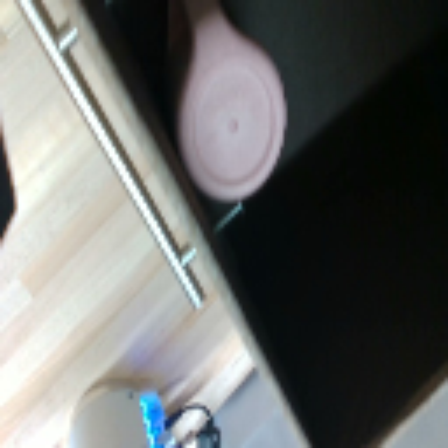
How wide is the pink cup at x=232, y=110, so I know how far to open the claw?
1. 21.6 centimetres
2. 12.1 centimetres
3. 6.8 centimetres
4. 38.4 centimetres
3
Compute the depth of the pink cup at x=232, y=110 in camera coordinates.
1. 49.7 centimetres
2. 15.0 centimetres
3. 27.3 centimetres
3
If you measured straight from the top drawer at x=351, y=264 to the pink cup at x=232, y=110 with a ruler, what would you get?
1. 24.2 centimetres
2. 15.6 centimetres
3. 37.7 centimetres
2
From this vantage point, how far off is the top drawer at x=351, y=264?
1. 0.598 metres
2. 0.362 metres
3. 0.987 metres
2
